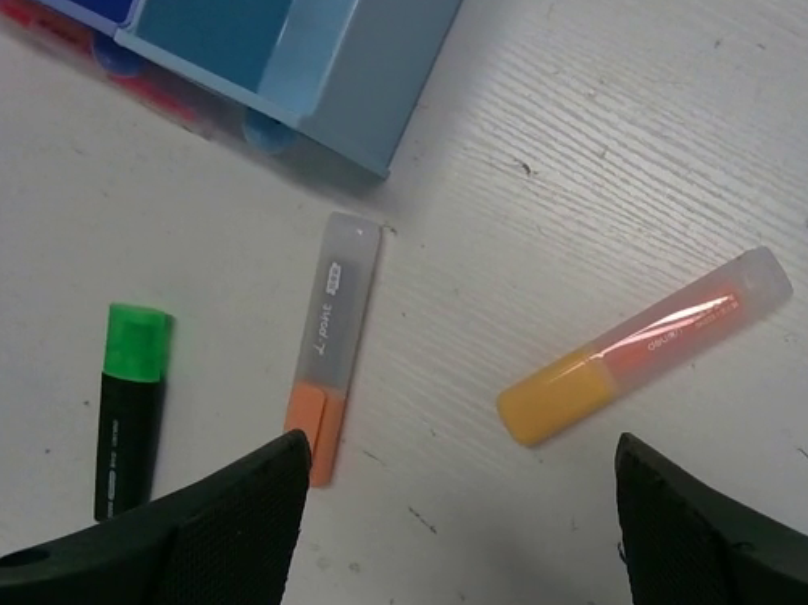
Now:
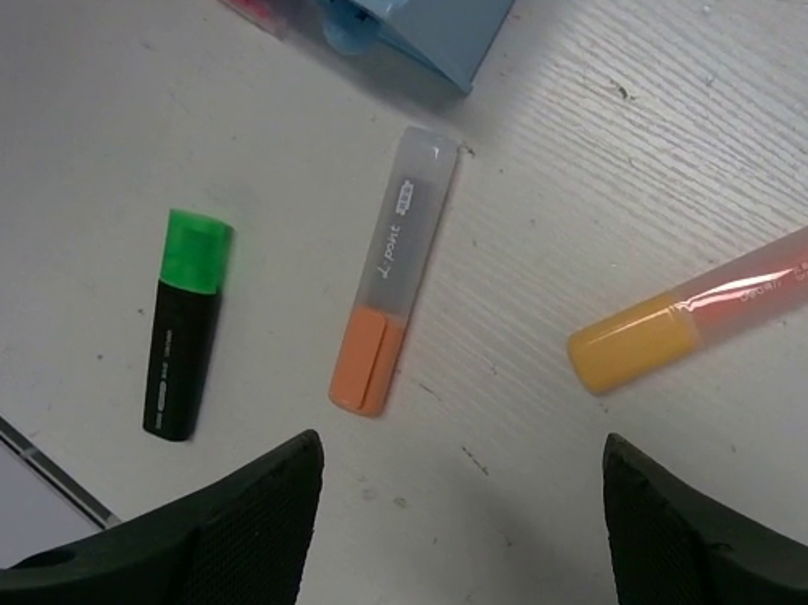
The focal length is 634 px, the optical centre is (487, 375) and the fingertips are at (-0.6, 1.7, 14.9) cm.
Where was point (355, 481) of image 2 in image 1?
[309, 551]
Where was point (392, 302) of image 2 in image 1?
[330, 376]
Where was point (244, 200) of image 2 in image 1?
[182, 290]
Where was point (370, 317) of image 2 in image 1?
[310, 391]
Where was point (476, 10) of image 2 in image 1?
[384, 107]
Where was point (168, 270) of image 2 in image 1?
[111, 362]
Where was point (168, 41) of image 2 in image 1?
[99, 145]
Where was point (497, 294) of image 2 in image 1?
[429, 360]
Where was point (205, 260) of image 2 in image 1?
[147, 350]
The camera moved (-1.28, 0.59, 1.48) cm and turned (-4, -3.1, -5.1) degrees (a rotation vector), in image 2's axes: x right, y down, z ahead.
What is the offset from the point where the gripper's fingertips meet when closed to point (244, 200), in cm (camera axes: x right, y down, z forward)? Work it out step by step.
Same point in image 1: (182, 290)
Lens distortion: small
With the camera's turn undone = (182, 290) rotated by (4, 3.1, 5.1) degrees = (230, 222)
Shift in y = 222 - 200 = 22 px
Pixels from centre = 222 - 375 = -153 px
Depth = (focal length × move down - pixels from centre × move ahead) / shift = (634 × 0.59 - (-153) × 1.48) / 22 = (374.06 - (-226.44)) / 22 = 600.5 / 22 = 27.3 cm
Right of the camera ≈ -10.6 cm
Down from the camera ≈ -7.6 cm
From the fingertips = (right, down, depth) - fingertips = (-10.6, -7.6, 27.3) - (-0.6, 1.7, 14.9) = (-10.0, -9.3, 12.4) cm
Between the fingers? no
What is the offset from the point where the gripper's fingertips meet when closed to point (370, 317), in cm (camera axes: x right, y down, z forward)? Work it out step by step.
Same point in image 1: (310, 391)
Lens distortion: small
With the camera's turn undone = (310, 391) rotated by (4, 3.1, 5.1) degrees = (347, 333)
Shift in x = 347 - 370 = -23 px
Pixels from centre = 347 - 487 = -140 px
Depth = (focal length × move right - pixels from centre × move ahead) / shift = (634 × (-1.28) - (-140) × 1.48) / (-23) = (-811.52 - (-207.2)) / (-23) = -604.32 / (-23) = 26.3 cm
Right of the camera = (x - centre x) × depth / focal length = (370 - 487) × 26.3 / 634 = -4.9 cm
Down from the camera = (y - centre y) × depth / focal length = (317 - 375) × 26.3 / 634 = -2.4 cm
From the fingertips = (right, down, depth) - fingertips = (-4.9, -2.4, 26.3) - (-0.6, 1.7, 14.9) = (-4.3, -4.1, 11.4) cm
Between the fingers? no
